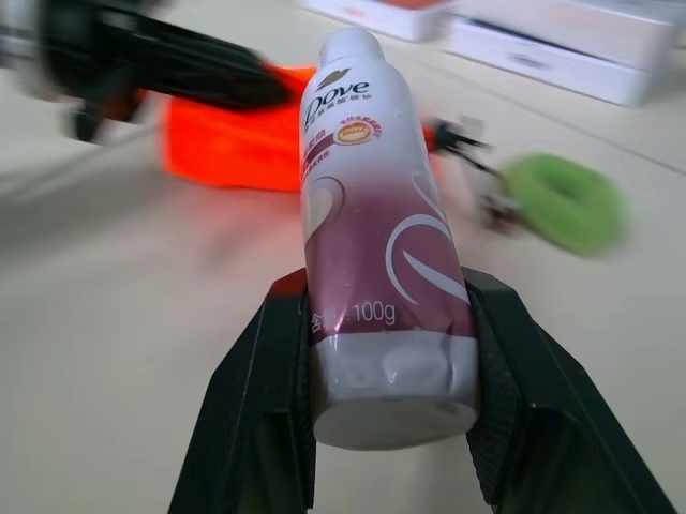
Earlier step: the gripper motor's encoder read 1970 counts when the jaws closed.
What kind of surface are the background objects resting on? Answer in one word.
Tabletop

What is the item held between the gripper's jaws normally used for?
It is a Dove personal care product, normally used for looking after the skin or body.

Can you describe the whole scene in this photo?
A dark gripper is holding a white and dark pink Dove container above a pale surface. Behind it are a bright orange-red item, a green ring-shaped object and some white boxes, all blurred. Another dark mechanical-looking part reaches in from the upper left.

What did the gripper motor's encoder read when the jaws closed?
It read 1970 counts when the jaws closed.

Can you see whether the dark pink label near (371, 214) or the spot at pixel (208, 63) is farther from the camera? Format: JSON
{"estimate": "spot at pixel (208, 63)"}

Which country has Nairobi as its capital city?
Nairobi is the capital city of Kenya.

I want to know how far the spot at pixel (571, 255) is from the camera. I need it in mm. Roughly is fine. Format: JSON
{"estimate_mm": 211}

